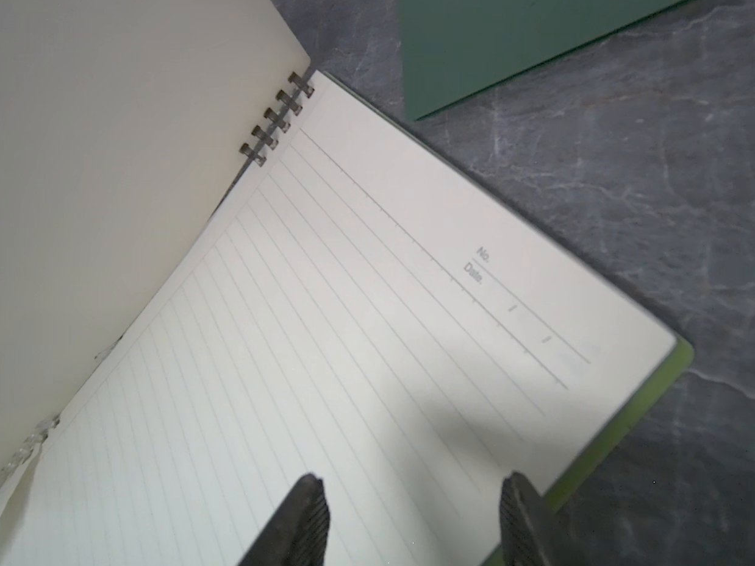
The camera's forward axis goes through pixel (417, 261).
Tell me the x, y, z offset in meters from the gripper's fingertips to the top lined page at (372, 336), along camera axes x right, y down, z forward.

(-0.014, -0.027, 0.043)

